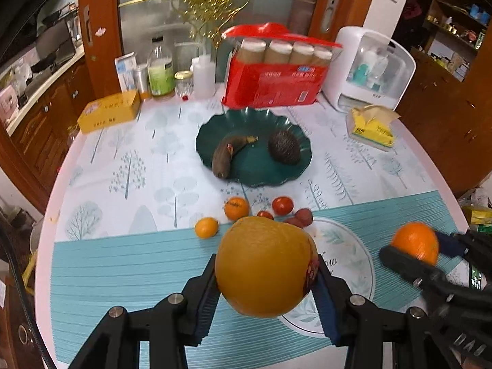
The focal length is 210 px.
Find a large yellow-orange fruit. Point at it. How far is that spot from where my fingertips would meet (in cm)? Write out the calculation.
Where the fingertips would meet: pixel (263, 261), depth ≈ 13.1 cm
Large yellow-orange fruit: pixel (265, 261), depth ≈ 8.8 cm
Forward = object depth - fingertip depth = 8.8 - 13.1 = -4.3 cm
Right of the fingertips ≈ 0.1 cm
Down from the fingertips ≈ -1.2 cm
Total distance = √(forward² + right² + down²) = √((-4.3)² + 0.1² + (-1.2)²) = 4.5 cm
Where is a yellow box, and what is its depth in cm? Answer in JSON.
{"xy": [117, 108], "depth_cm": 39.5}
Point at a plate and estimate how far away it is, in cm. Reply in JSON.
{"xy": [254, 168], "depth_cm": 39.6}
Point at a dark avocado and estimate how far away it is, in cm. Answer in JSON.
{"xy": [284, 148], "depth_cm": 37.9}
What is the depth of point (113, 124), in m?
0.422
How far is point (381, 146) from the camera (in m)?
0.511
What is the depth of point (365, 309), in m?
0.071
